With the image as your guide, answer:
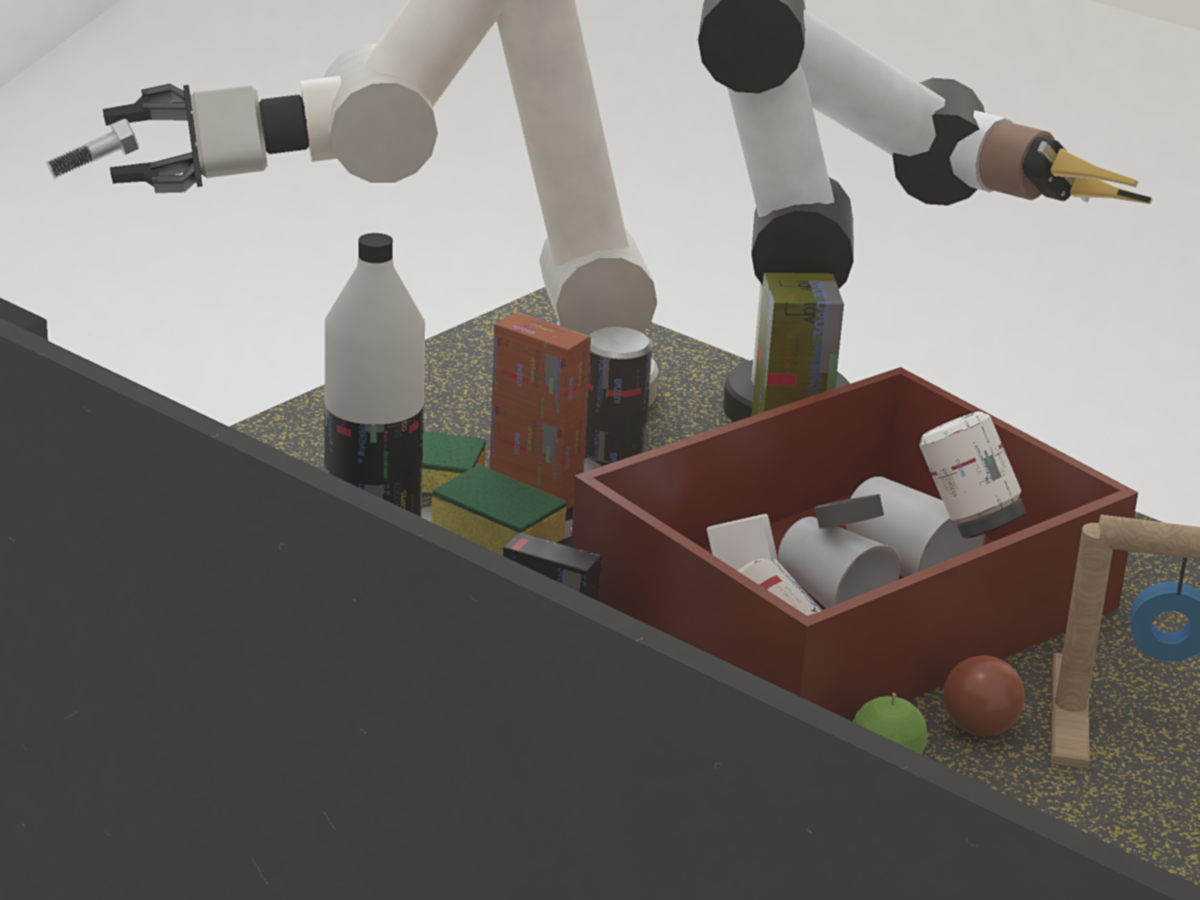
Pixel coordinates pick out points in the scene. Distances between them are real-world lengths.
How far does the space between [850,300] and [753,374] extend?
2572 mm

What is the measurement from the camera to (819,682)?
208.7cm

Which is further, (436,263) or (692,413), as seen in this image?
(436,263)

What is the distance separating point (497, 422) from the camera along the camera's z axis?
2.432 meters

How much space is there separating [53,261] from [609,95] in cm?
157.6

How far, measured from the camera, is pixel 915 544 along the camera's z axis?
2.285 meters

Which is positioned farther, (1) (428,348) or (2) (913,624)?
(1) (428,348)

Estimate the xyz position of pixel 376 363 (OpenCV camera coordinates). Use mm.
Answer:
(-193, -75, 2213)

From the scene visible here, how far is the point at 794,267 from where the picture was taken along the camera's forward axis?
2.513 meters

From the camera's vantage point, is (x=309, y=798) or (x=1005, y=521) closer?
(x=309, y=798)

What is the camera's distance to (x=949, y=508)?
7.395ft

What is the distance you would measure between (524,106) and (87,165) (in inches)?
129.61

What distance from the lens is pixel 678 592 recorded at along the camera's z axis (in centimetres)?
217.2

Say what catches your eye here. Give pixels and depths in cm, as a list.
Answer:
- ball (984,696): 210.0 cm
- jar (973,474): 223.0 cm

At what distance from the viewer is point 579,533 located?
2267mm

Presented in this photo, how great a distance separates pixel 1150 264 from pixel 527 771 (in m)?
3.924

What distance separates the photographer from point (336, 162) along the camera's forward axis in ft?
18.626

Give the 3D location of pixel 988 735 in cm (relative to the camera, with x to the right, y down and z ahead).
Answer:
(32.1, 23.6, 212.3)
